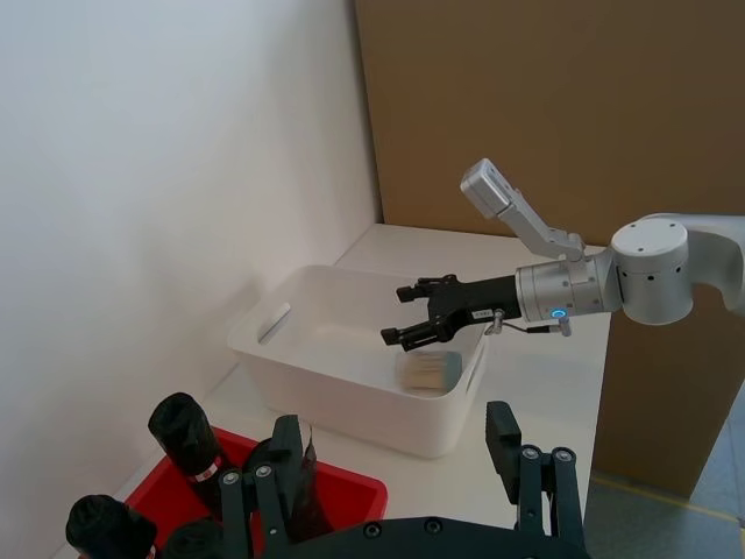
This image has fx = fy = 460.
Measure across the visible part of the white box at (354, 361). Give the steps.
Physical size ≈ 21.5 cm
Edges: (334, 429), (380, 275)
Apparent size = √((380 − 334)² + (429 − 275)²) = 161 px
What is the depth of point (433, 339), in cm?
48.5
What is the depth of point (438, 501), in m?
0.474
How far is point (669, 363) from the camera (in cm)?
90.3
